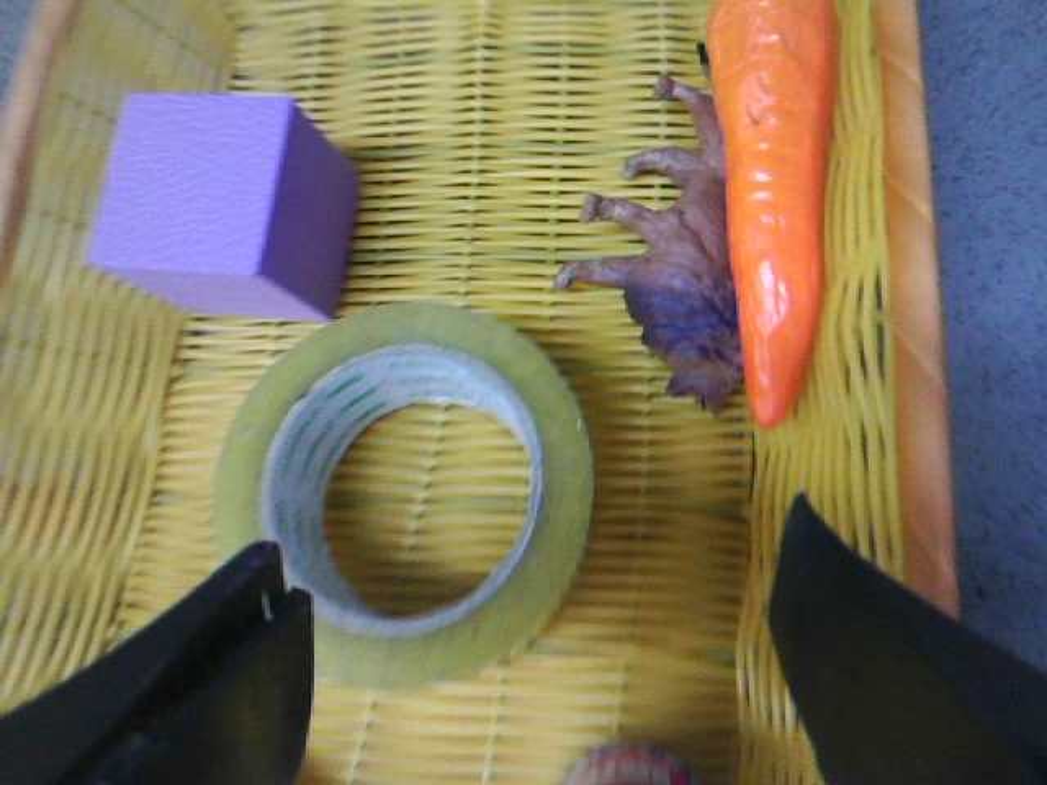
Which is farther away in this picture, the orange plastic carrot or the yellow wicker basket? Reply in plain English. The farther one is the yellow wicker basket.
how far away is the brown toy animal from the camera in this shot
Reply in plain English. Close to 26.1 cm.
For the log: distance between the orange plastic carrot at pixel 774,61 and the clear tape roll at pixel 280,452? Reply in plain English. Somewhere around 19.2 cm.
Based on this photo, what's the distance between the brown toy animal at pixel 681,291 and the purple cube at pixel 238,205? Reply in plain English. That's roughly 14.4 cm.
